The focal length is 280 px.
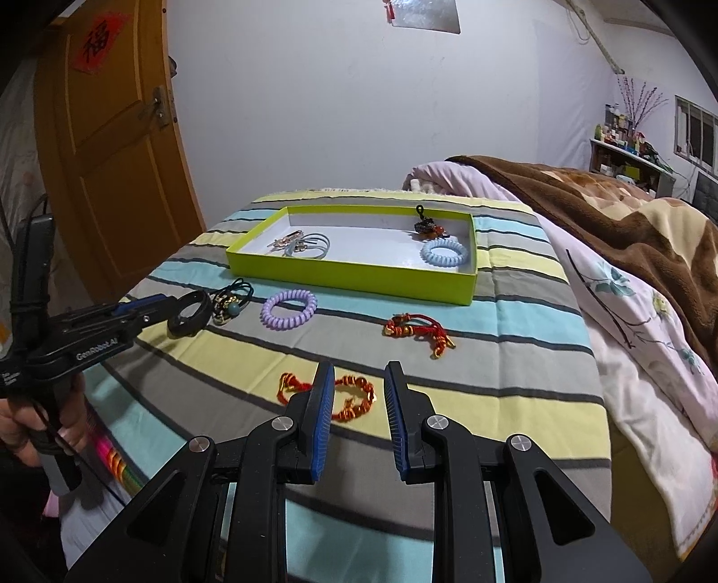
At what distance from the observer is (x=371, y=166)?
1.320 m

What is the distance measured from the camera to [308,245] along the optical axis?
35.5cm

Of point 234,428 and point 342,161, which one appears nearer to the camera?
point 234,428

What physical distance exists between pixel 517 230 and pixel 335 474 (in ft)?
1.245

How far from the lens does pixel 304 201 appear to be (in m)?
0.521

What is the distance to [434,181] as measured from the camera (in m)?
0.698

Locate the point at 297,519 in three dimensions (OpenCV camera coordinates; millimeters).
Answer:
(-32, 119, 114)

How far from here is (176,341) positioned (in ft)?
0.777

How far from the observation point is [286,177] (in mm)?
1281

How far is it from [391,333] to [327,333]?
0.053 m

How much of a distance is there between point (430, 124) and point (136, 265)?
1.694m

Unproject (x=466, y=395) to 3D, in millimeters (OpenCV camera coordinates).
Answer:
(75, 64, 170)

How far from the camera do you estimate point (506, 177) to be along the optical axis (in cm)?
57.8

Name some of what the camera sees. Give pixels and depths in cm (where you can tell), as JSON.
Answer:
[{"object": "striped blanket", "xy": [516, 359], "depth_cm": 18.3}, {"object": "green tray", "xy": [359, 275], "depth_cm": 25.7}, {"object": "blue coil tie", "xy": [444, 253]}, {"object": "dark charm", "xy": [429, 226], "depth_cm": 32.7}]

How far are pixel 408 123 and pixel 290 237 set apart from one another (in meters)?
1.225

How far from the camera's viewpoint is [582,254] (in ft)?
1.148

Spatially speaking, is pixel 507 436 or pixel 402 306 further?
pixel 402 306

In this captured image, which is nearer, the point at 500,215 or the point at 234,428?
the point at 234,428
